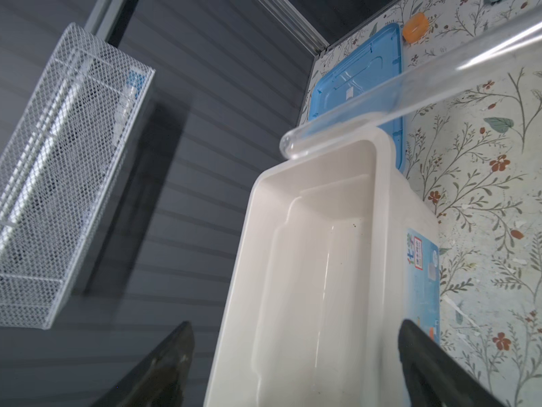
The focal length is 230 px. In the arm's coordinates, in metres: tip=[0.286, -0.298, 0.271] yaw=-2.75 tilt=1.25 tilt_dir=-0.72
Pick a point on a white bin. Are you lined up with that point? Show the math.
White bin: at (325, 290)
Where the gripper would land, going straight down: (495, 342)
Error right in the image ≈ -0.214 m
Error up in the image ≈ 0.082 m
Image right, in the arm's axes = (cos(yaw), sin(yaw)) = (cos(-2.75), sin(-2.75)) = (-0.924, -0.382)
Image up, in the arm's axes = (-sin(yaw), cos(yaw)) = (0.382, -0.924)
Move = error right * image right + error up * image up = -0.214 * (-0.924, -0.382) + 0.082 * (0.382, -0.924) = (0.229, 0.006) m
New position = tip + move = (0.286, -0.298) + (0.229, 0.006) = (0.515, -0.292) m
Length of the move = sqrt(0.229^2 + 0.006^2) = 0.229 m
Lined up (within 0.02 m)? 0.229 >= 0.02, so no
